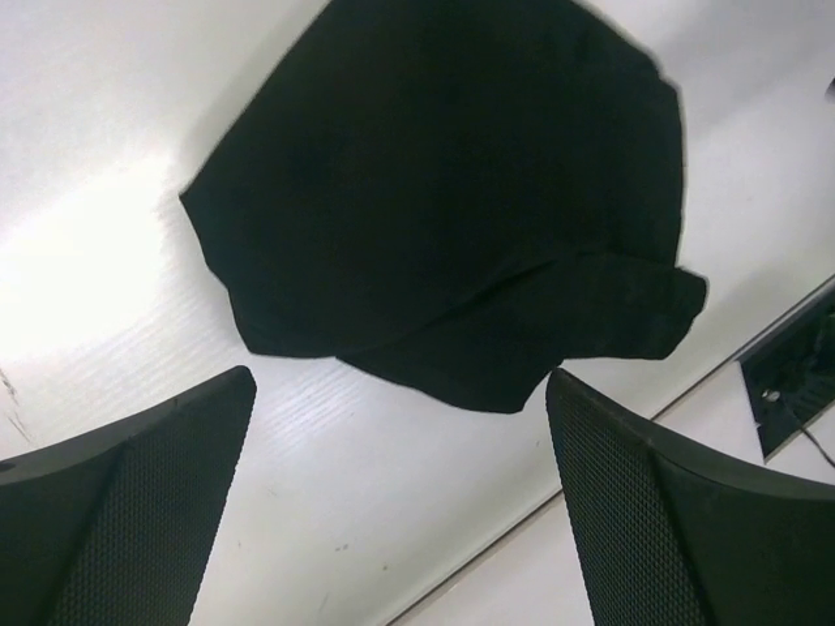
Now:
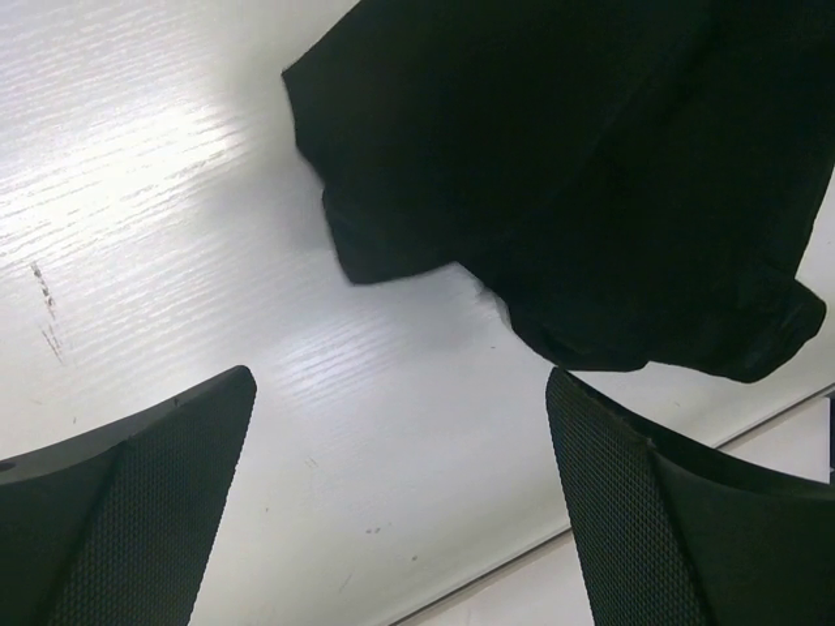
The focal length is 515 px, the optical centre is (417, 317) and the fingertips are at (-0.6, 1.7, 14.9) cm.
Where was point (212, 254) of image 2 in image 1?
[149, 328]
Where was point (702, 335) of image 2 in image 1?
[603, 330]
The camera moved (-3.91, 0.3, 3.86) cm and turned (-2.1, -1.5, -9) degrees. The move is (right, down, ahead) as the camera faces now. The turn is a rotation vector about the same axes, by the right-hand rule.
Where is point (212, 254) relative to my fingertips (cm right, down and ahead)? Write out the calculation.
In image 1: (149, 328)
Lens distortion: small
Corrected for the turn = (149, 328) rotated by (2.1, 1.5, 9) degrees = (169, 269)
Parallax in x = 169 − 212 = -43 px
Pixels from centre = 169 − 417 = -248 px
Depth = (focal length × move right − pixels from centre × move ahead) / parallax = (515 × (-3.91) − (-248) × 3.86) / (-43) = (-2013.65 − (-957.28)) / (-43) = -1056.37 / (-43) = 24.6 cm
Right of the camera = (x − centre x) × depth / focal length = (212 − 417) × 24.6 / 515 = -9.8 cm
Down from the camera = (y − centre y) × depth / focal length = (254 − 317) × 24.6 / 515 = -3.0 cm
From the fingertips = (right, down, depth) − fingertips = (-9.8, -3.0, 24.6) − (-0.6, 1.7, 14.9) = (-9.2, -4.7, 9.7) cm
Would the fingertips close on that exact spot? no
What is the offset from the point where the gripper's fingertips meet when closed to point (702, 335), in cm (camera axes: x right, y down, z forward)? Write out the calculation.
In image 1: (603, 330)
Lens distortion: small
Corrected for the turn = (603, 330) rotated by (2.1, 1.5, 9) degrees = (615, 341)
Parallax in x = 615 − 702 = -87 px
Pixels from centre = 615 − 417 = 198 px
Depth = (focal length × move right − pixels from centre × move ahead) / parallax = (515 × (-3.91) − 198 × 3.86) / (-87) = (-2013.65 − 764.28) / (-87) = -2777.93 / (-87) = 31.9 cm
Right of the camera ≈ 17.9 cm
Down from the camera ≈ 1.1 cm
From the fingertips = (right, down, depth) − fingertips = (17.9, 1.1, 31.9) − (-0.6, 1.7, 14.9) = (18.5, -0.6, 17.0) cm
Would the fingertips close on that exact spot? no
